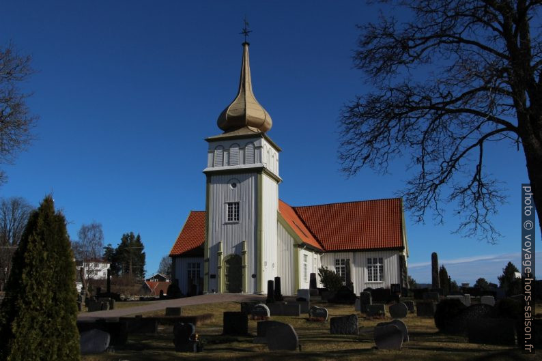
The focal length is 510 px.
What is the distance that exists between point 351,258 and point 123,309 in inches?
707

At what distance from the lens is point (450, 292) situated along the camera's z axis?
3017cm

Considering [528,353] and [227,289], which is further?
[227,289]

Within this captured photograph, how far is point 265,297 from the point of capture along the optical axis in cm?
2847

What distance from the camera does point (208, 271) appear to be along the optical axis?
106 feet

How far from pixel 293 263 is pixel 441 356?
76.2 ft

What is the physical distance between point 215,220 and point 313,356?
23.2 m

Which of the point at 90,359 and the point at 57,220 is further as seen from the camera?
the point at 90,359

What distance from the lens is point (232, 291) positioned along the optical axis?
31.6 metres

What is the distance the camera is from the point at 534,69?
35.2 ft

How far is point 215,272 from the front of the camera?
32.2 meters

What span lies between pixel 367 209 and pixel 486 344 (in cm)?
2886

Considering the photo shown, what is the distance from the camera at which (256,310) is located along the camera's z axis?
18922mm

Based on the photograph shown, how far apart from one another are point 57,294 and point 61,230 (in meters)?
1.04

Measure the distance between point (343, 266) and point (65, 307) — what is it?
3140 centimetres

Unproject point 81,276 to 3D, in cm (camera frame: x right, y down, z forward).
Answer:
(-1784, 906, 4809)

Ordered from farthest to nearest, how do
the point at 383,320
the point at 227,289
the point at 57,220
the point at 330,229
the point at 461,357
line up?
the point at 330,229
the point at 227,289
the point at 383,320
the point at 461,357
the point at 57,220

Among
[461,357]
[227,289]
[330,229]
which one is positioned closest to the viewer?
[461,357]

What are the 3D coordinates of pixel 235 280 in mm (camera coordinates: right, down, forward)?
(-2221, 6219, 31656)

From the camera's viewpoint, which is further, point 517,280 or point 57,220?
point 517,280

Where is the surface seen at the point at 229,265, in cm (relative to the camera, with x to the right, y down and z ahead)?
(-259, 531, 3203)

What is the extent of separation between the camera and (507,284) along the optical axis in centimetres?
3856

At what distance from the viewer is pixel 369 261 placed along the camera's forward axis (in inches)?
1441
